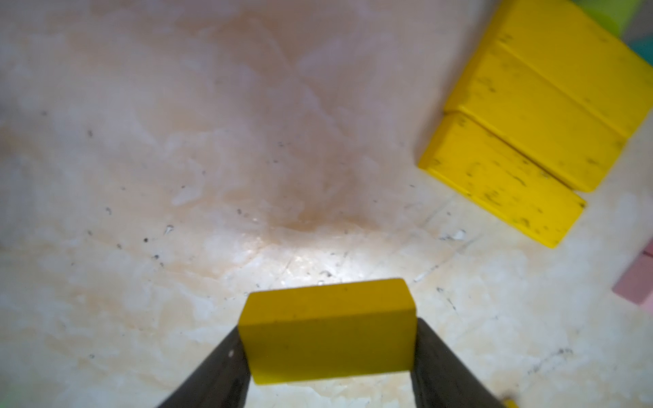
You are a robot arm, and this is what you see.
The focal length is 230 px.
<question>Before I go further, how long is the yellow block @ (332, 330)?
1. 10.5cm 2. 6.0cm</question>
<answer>2</answer>
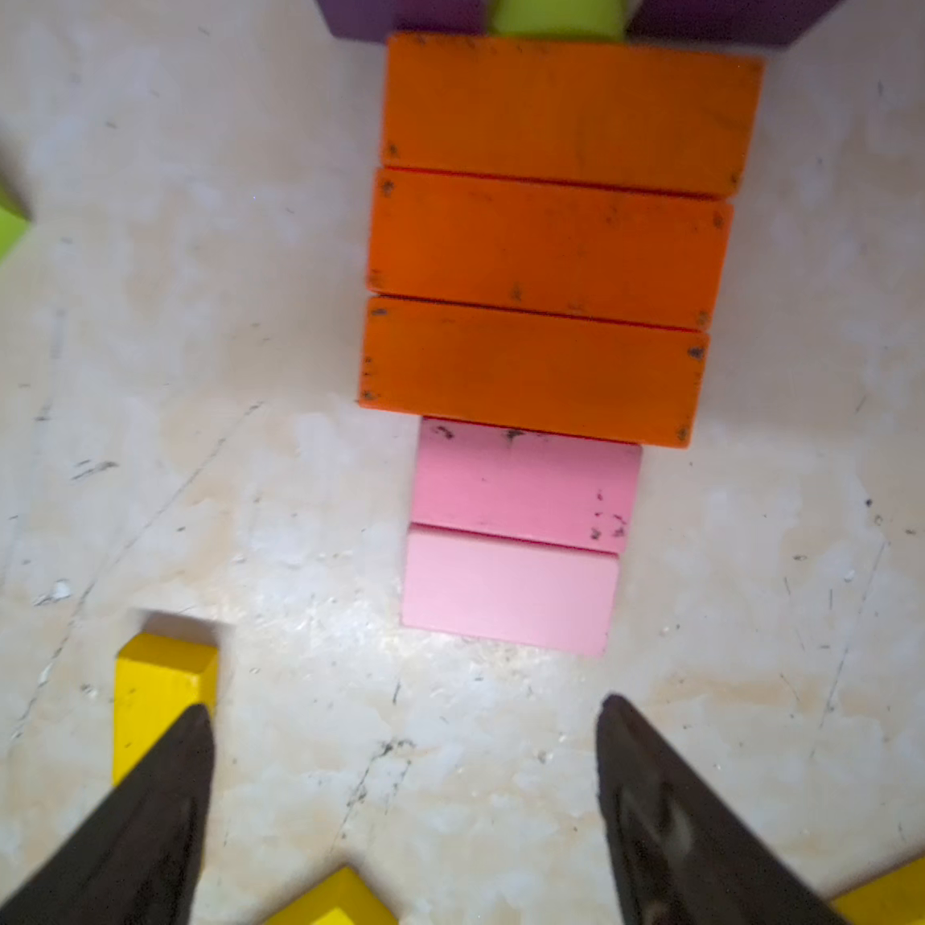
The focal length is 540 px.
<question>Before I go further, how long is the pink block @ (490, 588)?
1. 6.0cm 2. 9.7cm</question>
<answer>1</answer>
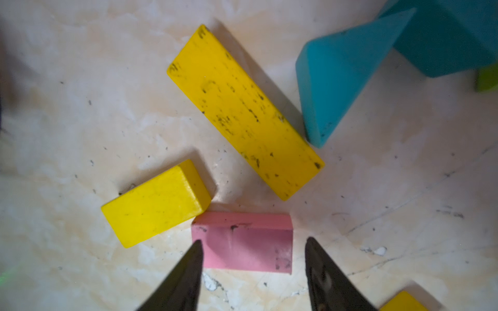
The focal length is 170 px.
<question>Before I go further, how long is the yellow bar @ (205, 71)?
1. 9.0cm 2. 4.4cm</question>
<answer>1</answer>
